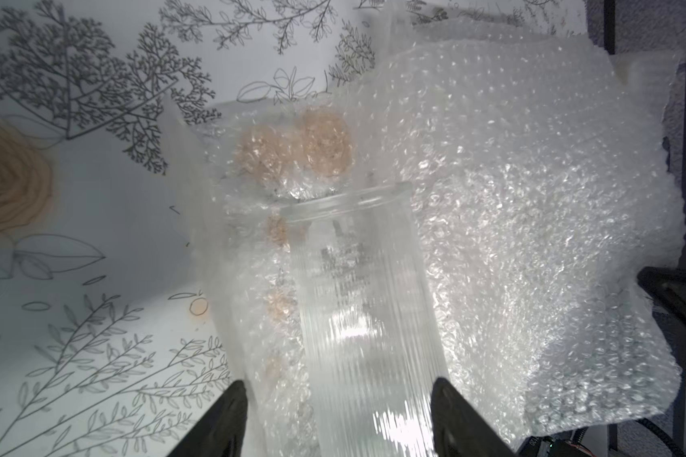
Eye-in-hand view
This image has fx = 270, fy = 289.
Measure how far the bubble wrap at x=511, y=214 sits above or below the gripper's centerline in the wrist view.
Up: 0.8 inches
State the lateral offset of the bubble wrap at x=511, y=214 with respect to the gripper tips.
Right: 4.5 inches
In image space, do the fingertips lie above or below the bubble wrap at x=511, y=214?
Below
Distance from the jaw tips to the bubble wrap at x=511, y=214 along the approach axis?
4.1 inches
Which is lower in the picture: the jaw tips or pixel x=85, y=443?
Pixel x=85, y=443
